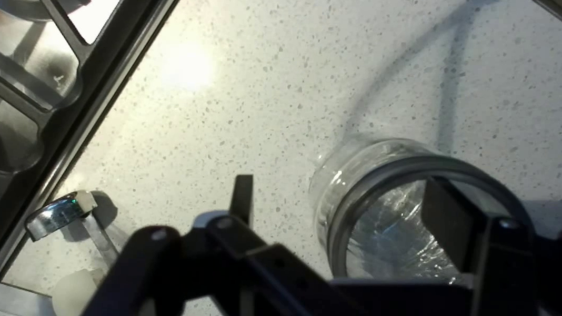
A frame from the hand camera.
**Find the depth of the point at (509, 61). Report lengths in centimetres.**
32.3 centimetres

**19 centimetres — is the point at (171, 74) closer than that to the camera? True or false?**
false

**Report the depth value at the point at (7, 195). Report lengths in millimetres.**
312 millimetres

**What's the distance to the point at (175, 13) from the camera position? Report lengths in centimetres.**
32.8 centimetres

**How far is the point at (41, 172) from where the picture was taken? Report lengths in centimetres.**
32.5 centimetres

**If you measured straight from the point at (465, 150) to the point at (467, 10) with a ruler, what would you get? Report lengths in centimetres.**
11.5 centimetres

